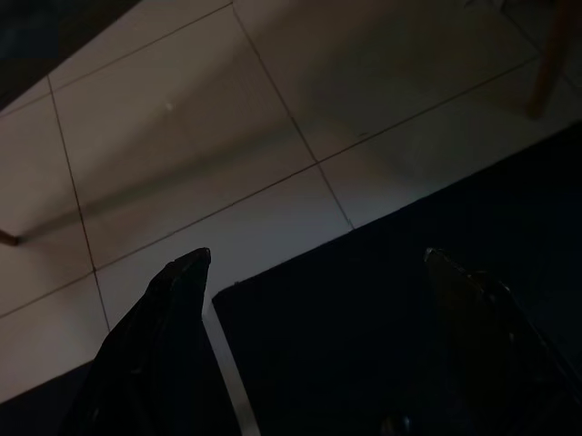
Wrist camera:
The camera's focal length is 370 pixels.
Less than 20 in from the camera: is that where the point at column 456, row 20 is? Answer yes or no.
No
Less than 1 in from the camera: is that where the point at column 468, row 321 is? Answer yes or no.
No
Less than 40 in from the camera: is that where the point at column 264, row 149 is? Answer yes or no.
Yes
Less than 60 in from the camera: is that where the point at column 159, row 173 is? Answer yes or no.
Yes
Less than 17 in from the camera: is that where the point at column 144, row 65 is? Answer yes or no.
No
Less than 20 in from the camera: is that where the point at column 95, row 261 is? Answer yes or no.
No
